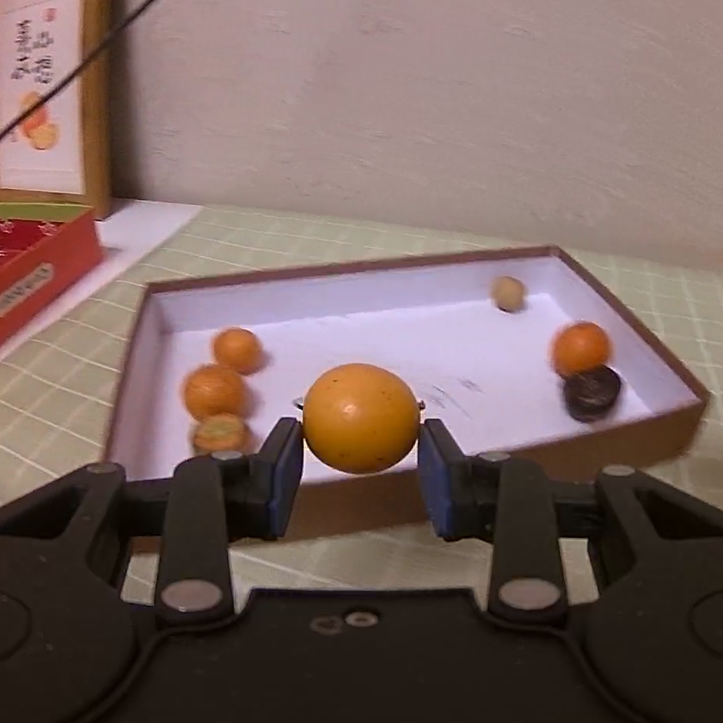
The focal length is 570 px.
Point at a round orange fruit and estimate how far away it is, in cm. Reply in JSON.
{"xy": [361, 414], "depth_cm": 14.5}
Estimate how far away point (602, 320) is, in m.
0.392
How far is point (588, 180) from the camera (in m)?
0.539
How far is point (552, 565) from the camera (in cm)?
6.7
